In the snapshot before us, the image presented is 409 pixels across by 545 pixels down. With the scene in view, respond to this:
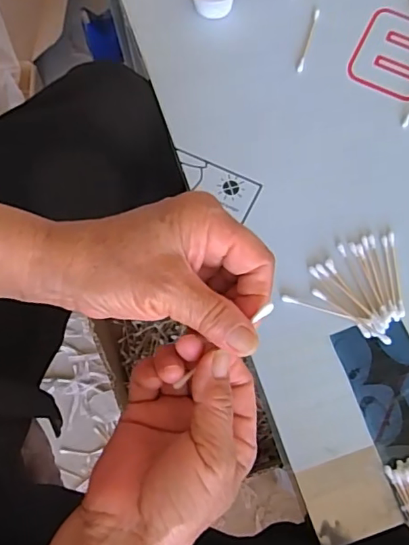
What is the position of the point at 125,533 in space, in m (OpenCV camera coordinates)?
(-0.037, 0.123, 0.235)

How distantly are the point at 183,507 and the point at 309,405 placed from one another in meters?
0.175

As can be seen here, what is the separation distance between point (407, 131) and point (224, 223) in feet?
0.928

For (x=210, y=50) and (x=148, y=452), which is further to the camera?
(x=210, y=50)

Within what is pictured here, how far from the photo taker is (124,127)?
0.434 m

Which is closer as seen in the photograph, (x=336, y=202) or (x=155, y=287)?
(x=155, y=287)

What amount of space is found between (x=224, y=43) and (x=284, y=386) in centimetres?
32.8

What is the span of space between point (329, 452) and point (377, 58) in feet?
1.177

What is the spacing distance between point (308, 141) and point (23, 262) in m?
0.295

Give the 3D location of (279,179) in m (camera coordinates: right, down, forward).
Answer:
(0.066, -0.081, 0.444)

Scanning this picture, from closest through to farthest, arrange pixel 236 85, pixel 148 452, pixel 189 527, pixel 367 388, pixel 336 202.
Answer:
pixel 189 527, pixel 148 452, pixel 367 388, pixel 336 202, pixel 236 85

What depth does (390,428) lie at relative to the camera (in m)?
0.370

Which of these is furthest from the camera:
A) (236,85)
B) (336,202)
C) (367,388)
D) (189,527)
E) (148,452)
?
(236,85)

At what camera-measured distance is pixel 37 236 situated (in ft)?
0.815

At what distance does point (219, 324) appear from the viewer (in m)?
0.250

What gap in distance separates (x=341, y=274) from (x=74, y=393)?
1.851 ft

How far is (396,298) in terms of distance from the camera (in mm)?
400

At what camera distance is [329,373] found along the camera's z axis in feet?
1.271

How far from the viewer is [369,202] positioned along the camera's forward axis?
430 millimetres

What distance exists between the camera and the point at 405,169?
440 mm

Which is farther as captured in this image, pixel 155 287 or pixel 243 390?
pixel 243 390

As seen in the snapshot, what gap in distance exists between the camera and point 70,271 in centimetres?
24.3

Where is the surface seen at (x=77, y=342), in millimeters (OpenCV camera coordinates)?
(-212, 117, 858)
